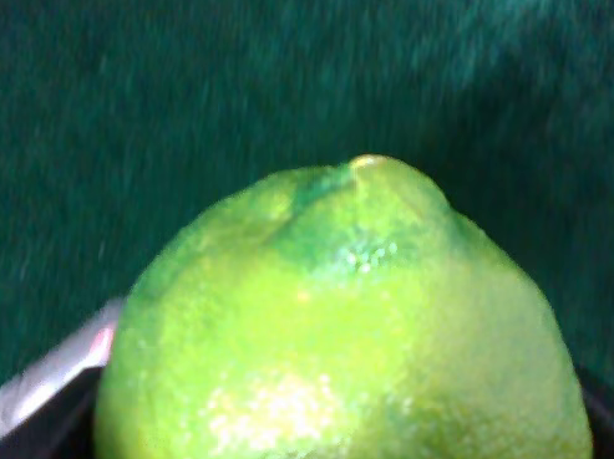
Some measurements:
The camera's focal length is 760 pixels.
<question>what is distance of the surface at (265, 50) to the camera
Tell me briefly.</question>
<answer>Roughly 26.3 cm.</answer>
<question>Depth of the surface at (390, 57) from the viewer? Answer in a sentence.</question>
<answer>I'd estimate 26.8 cm.</answer>
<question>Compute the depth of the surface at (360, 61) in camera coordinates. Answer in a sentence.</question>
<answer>The surface at (360, 61) sits about 26.7 cm away.</answer>
